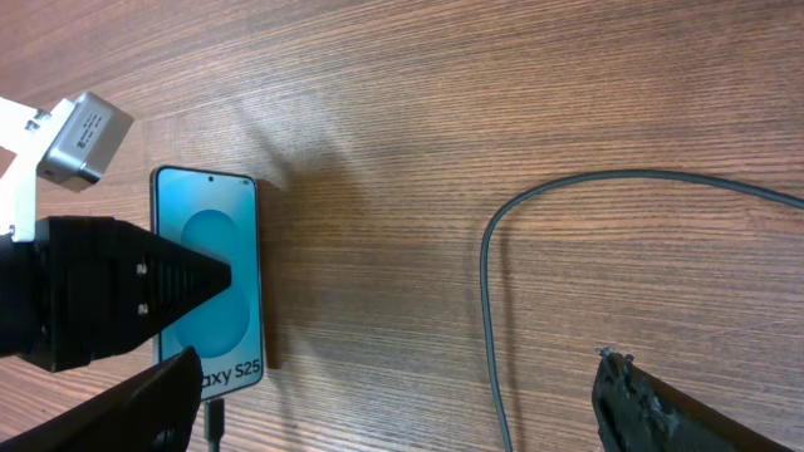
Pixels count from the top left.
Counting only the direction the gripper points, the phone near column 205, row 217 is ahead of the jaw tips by 15.2 cm.
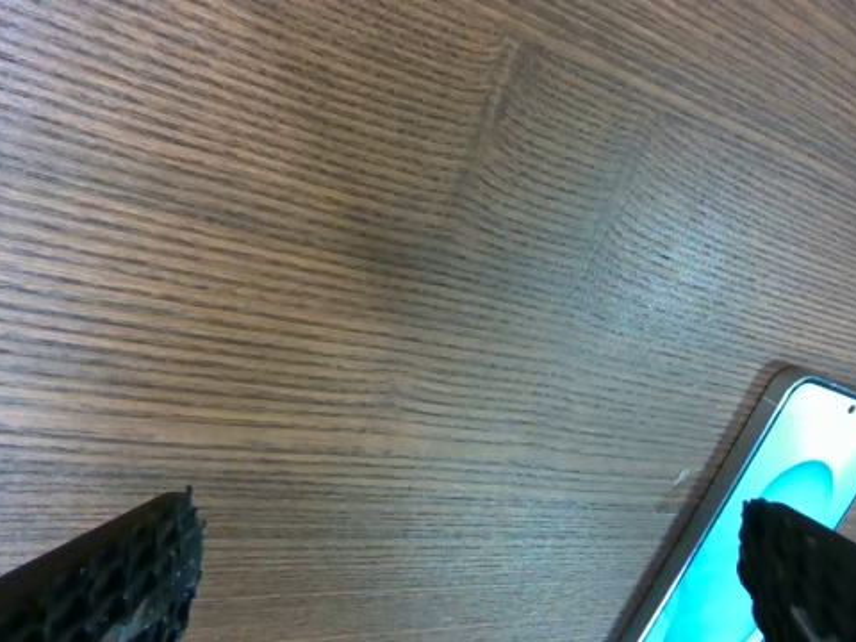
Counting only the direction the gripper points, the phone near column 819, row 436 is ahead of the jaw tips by 8.4 cm.
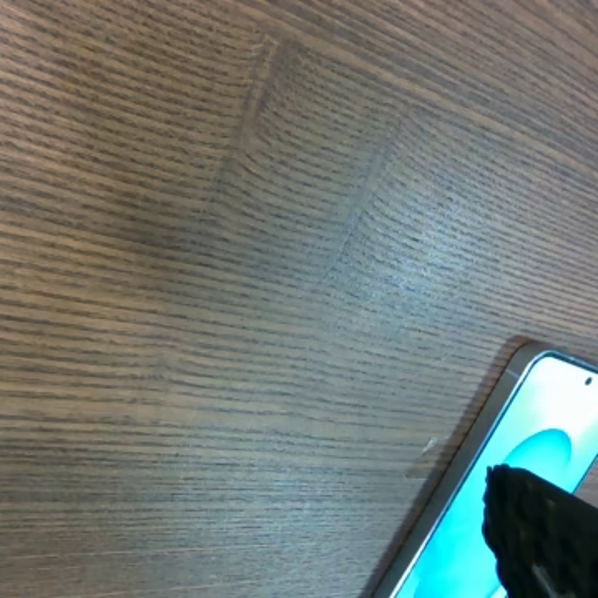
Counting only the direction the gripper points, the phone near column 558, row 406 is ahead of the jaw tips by 8.4 cm.
